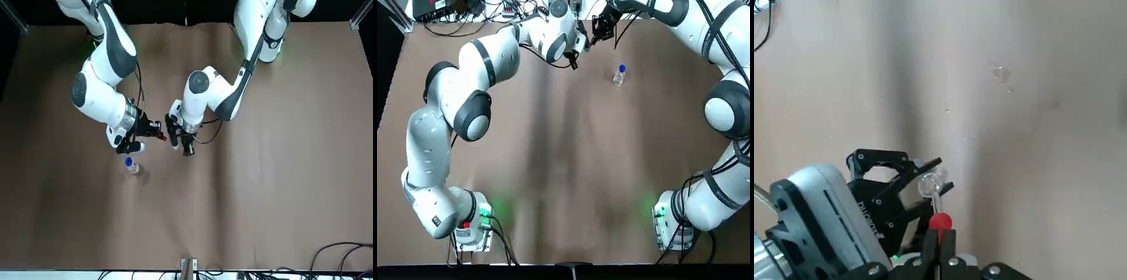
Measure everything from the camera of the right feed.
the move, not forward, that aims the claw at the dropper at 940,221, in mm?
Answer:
left by 2mm / up by 9mm
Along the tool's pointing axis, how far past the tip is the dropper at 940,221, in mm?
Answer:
9mm
